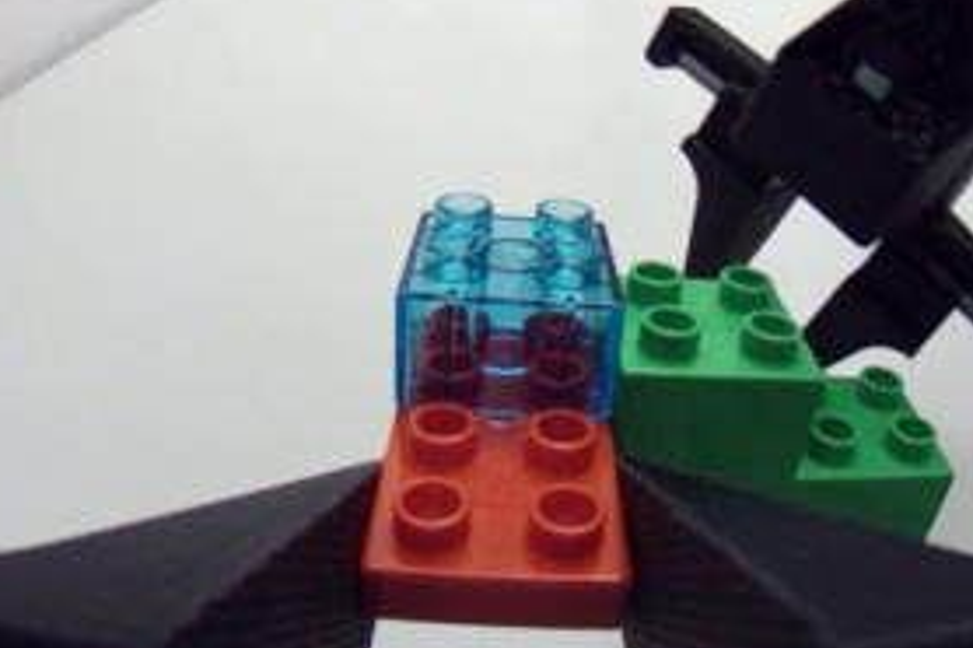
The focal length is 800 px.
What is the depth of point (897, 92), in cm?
15.9
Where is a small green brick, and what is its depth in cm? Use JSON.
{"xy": [719, 394], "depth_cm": 11.1}
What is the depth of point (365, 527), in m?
0.092
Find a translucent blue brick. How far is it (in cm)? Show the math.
Location: (509, 292)
Edges: (396, 300), (620, 315)
Apparent span = sqrt((620 - 396)^2 + (315 - 300)^2) = 225 px
True span: about 3.1 cm
Depth = focal length * true span / apparent span = 800 * 3.1 / 225 = 11.0 cm
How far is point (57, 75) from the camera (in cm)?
60.4
